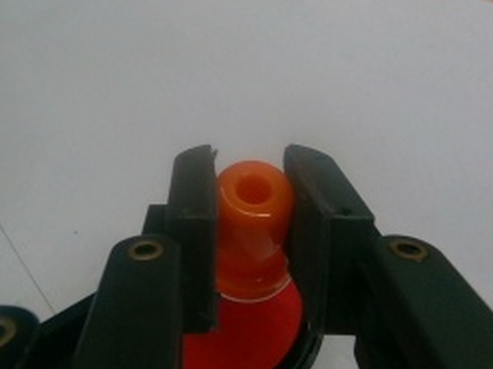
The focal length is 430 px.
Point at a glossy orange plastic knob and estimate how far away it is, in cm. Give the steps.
Pixel: (255, 189)
Endpoints: (253, 300), (257, 162)
Apparent span = √((257 − 253)² + (300 − 162)²) = 138 px
Physical span ≈ 3.2 cm
Depth = focal length × physical span / apparent span = 430 × 3.2 / 138 = 10.0 cm
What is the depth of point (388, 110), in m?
0.208
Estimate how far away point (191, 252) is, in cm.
7.6
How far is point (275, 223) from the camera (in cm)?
9.0
